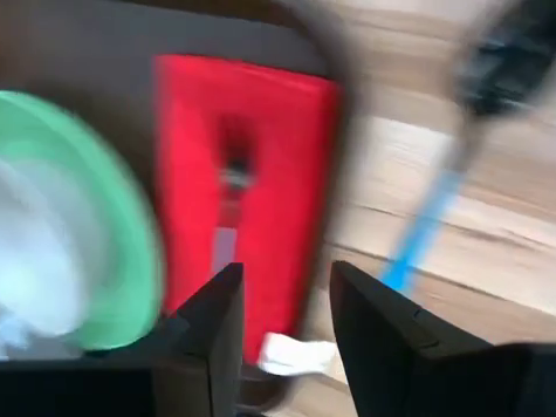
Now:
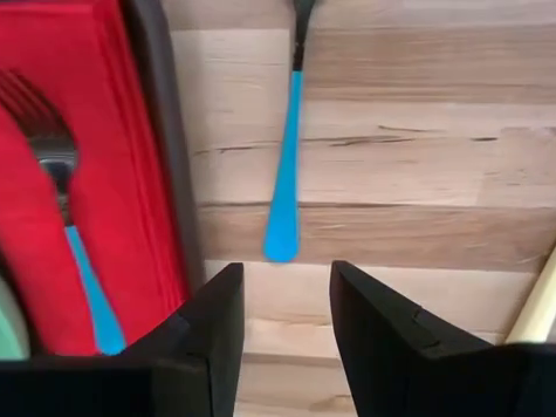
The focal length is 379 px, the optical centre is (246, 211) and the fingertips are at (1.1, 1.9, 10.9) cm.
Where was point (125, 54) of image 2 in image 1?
[330, 128]
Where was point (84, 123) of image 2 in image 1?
[273, 163]
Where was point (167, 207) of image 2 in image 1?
[307, 238]
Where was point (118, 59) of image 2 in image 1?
[324, 131]
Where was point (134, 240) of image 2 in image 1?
[269, 253]
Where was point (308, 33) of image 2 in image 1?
[482, 145]
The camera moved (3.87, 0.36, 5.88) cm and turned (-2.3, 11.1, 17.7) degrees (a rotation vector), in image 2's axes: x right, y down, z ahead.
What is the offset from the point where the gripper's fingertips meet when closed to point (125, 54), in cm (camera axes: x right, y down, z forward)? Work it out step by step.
In image 1: (330, 128)
Lens distortion: small
With the camera's turn undone = (330, 128) rotated by (2.3, -11.1, -17.7) degrees = (226, 103)
Parallax in x = 226 − 125 = 101 px
Pixels from centre = 226 − 246 = -20 px
Depth = (focal length × move right − pixels from centre × move ahead) / parallax = (379 × 3.87 − (-20) × 5.88) / 101 = (1466.73 − (-117.6)) / 101 = 1584.33 / 101 = 15.7 cm
Right of the camera = (x − centre x) × depth / focal length = (125 − 246) × 15.7 / 379 = -5.0 cm
Down from the camera = (y − centre y) × depth / focal length = (54 − 211) × 15.7 / 379 = -6.5 cm
Offset = (right, down, depth) − fingertips = (-5.0, -6.5, 15.7) − (1.1, 1.9, 10.9) = (-6.1, -8.4, 4.8) cm
Would closing now pinch that exact spot? no
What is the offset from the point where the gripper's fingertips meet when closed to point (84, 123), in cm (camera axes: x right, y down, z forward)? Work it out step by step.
In image 1: (273, 163)
Lens distortion: small
With the camera's turn undone = (273, 163) rotated by (2.3, -11.1, -17.7) degrees = (182, 153)
Parallax in x = 182 − 84 = 98 px
Pixels from centre = 182 − 246 = -64 px
Depth = (focal length × move right − pixels from centre × move ahead) / parallax = (379 × 3.87 − (-64) × 5.88) / 98 = (1466.73 − (-376.32)) / 98 = 1843.05 / 98 = 18.8 cm
Right of the camera = (x − centre x) × depth / focal length = (84 − 246) × 18.8 / 379 = -8.0 cm
Down from the camera = (y − centre y) × depth / focal length = (123 − 211) × 18.8 / 379 = -4.4 cm
Offset = (right, down, depth) − fingertips = (-8.0, -4.4, 18.8) − (1.1, 1.9, 10.9) = (-9.1, -6.3, 7.9) cm
Would closing now pinch that exact spot? no
